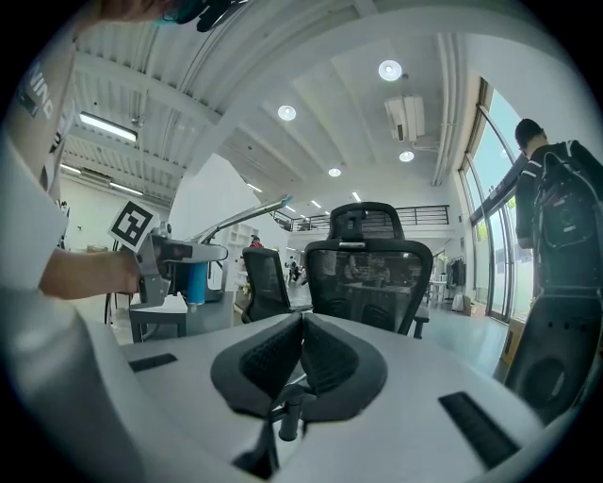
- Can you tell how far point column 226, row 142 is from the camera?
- 15.0 ft
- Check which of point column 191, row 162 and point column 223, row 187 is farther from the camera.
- Point column 223, row 187
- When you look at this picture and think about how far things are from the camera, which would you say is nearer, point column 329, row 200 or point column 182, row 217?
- Point column 182, row 217
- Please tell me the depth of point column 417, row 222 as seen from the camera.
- 14.5 ft
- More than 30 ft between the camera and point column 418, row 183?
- No
